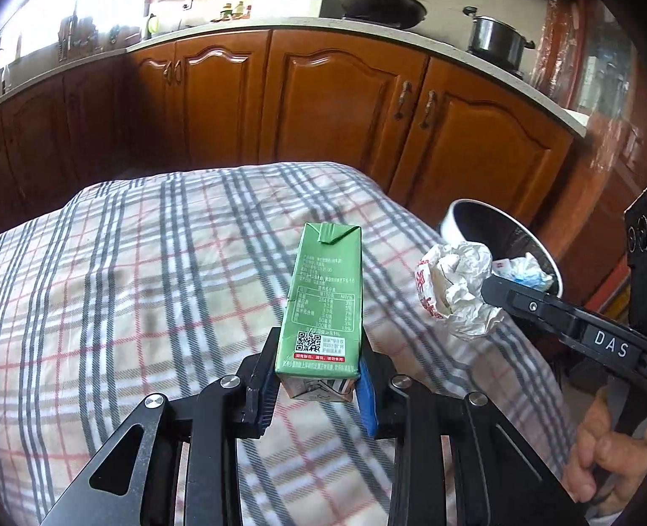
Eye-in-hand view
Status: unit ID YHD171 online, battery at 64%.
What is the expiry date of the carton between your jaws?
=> I can't tell from this photo.
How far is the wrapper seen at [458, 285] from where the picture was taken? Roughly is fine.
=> The camera is 14 cm from the wrapper seen at [458, 285].
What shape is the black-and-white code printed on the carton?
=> Square
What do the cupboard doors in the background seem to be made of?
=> They seem to be made of wood.
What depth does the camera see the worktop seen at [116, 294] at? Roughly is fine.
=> I'd say 16 cm.
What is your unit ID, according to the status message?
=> It is YHD171.
